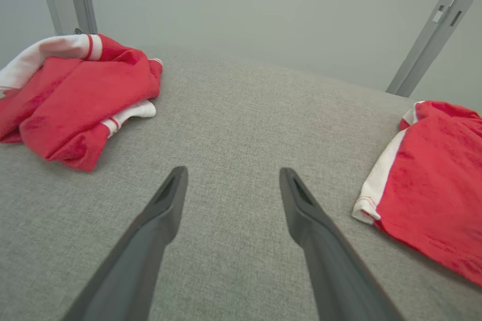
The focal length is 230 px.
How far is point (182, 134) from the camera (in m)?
0.229
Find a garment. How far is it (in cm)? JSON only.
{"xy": [78, 77], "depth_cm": 20.9}
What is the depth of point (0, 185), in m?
0.173
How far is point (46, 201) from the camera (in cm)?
16.8
